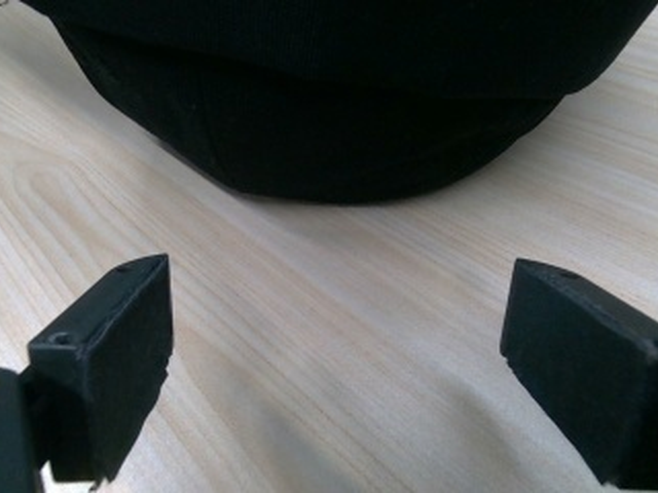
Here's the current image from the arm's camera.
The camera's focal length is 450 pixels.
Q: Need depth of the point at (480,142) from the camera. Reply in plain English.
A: Approximately 14.3 cm.
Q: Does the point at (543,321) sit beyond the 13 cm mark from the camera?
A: no
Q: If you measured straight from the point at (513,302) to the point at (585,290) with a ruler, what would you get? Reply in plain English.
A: Approximately 1.6 cm.
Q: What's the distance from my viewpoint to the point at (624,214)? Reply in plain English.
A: I'd say 14.9 cm.
